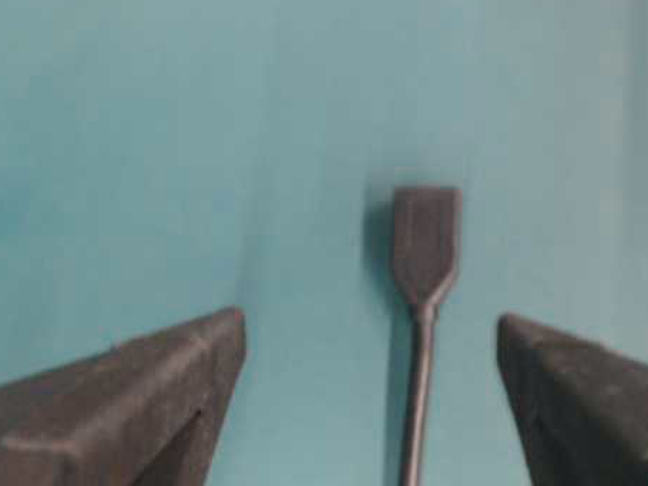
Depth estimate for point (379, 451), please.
23.6 cm
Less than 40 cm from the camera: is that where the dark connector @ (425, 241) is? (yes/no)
yes
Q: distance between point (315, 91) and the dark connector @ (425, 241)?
5.4 cm
